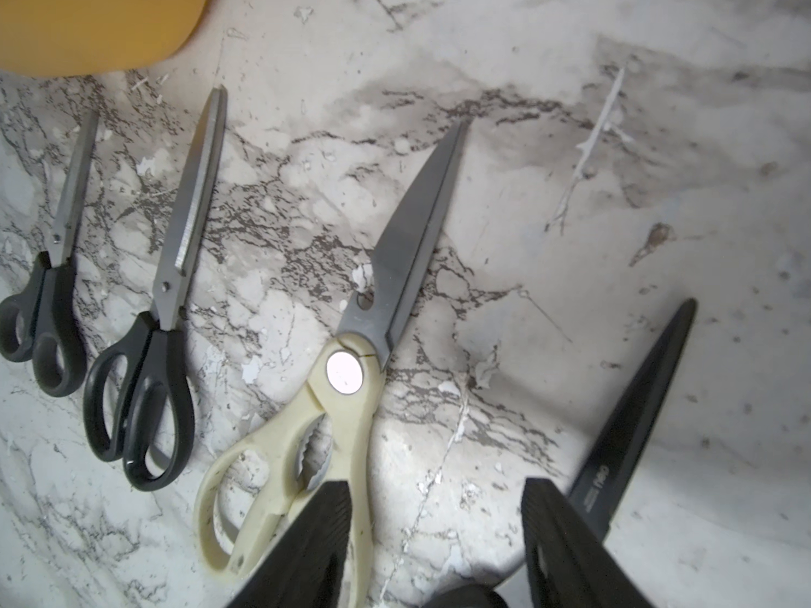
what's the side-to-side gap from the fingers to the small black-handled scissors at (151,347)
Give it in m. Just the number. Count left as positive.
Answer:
+0.117
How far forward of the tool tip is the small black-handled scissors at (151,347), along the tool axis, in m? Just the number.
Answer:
0.068
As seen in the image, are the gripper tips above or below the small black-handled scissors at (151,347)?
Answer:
below
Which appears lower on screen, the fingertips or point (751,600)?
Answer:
point (751,600)
